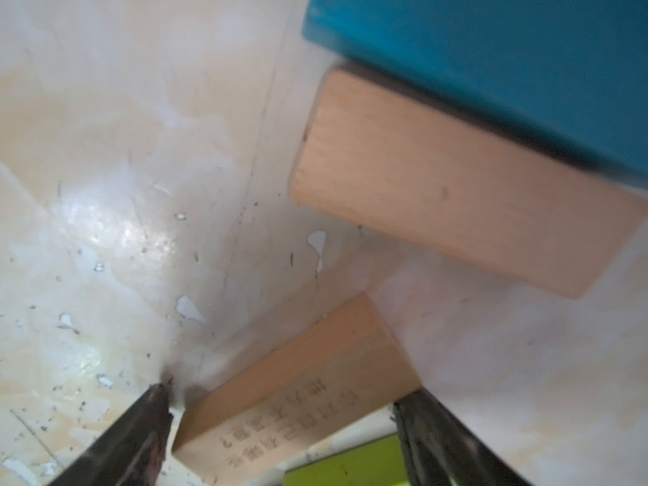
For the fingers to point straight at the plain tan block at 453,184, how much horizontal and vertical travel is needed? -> right: 3.5 centimeters, then up: 7.2 centimeters
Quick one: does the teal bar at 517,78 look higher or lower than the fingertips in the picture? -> higher
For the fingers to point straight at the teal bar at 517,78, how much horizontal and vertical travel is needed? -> right: 4.2 centimeters, then up: 9.0 centimeters
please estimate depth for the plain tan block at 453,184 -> about 5.8 centimeters
